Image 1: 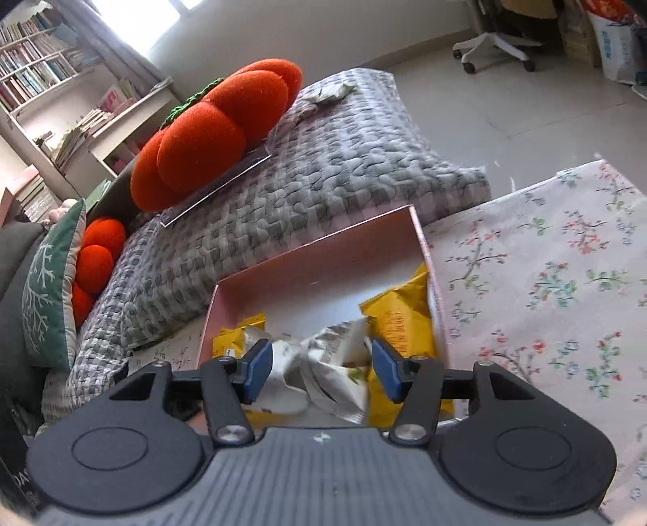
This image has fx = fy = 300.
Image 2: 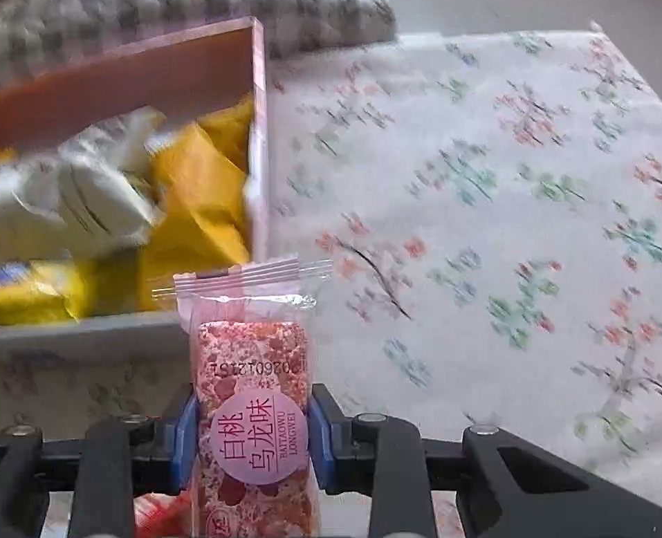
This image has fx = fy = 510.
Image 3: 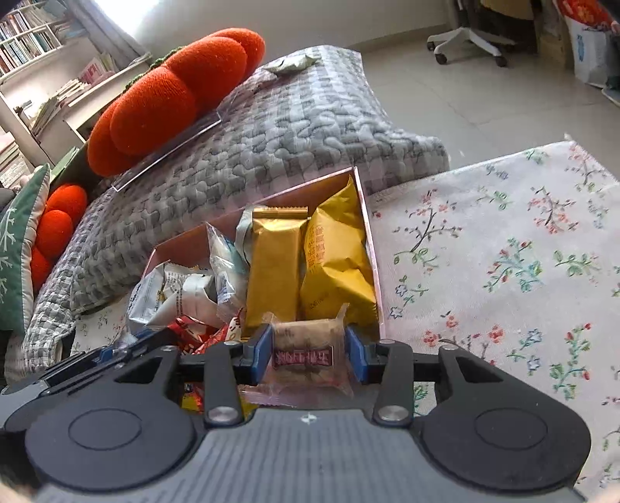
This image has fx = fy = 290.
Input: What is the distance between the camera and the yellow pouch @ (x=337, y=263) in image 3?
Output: roughly 174 mm
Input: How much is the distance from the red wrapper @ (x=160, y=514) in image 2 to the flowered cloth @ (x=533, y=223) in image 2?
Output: roughly 226 mm
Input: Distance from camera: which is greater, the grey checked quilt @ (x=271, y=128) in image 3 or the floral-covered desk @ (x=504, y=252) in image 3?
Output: the grey checked quilt
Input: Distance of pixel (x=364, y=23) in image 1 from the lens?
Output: roughly 1417 mm
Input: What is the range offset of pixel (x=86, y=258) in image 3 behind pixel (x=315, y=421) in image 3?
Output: roughly 310 mm
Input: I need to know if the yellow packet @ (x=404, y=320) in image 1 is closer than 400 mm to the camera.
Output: yes
